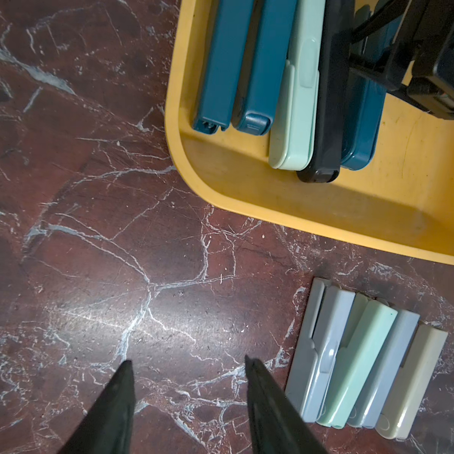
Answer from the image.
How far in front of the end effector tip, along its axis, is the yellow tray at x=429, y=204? That'd be 22.0 cm.
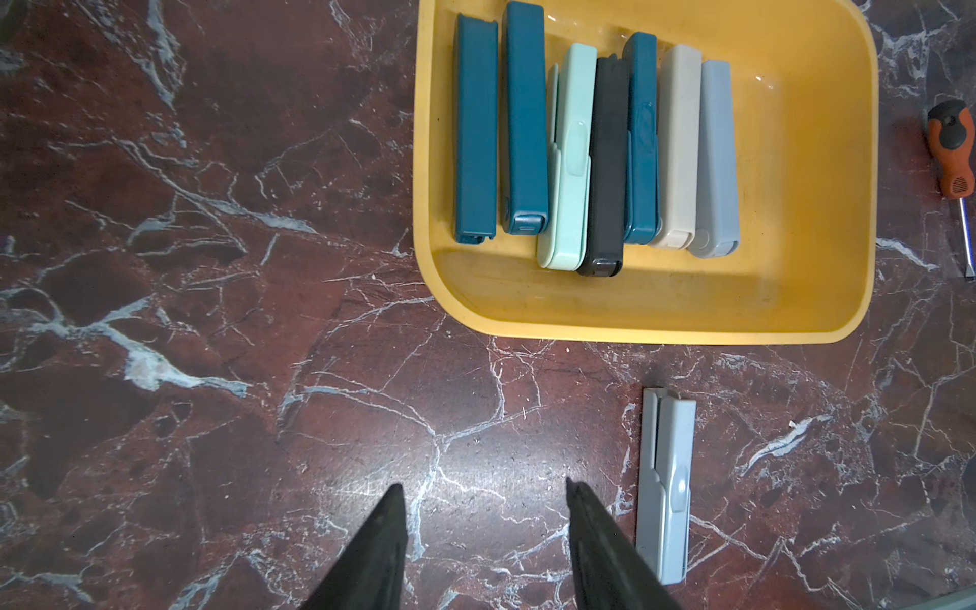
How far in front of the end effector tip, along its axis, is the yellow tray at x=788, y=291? That'd be 22.1 cm.
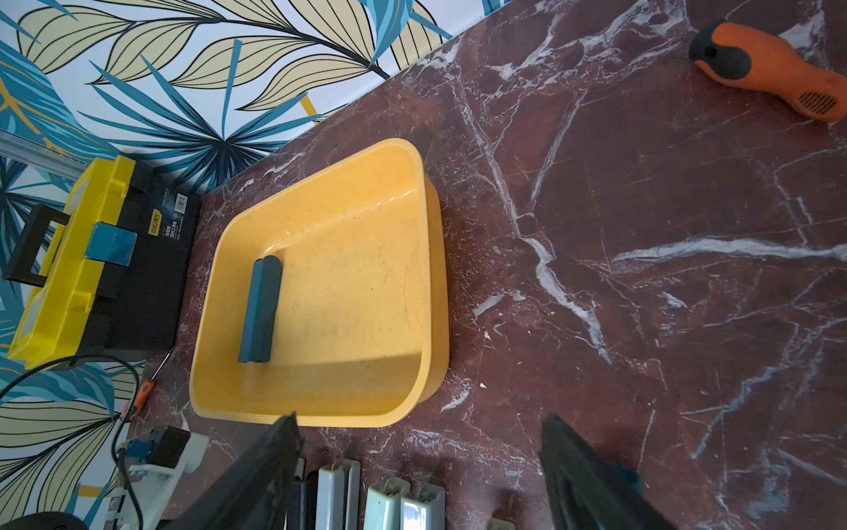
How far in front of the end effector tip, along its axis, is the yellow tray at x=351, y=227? That'd be 31.4 cm.
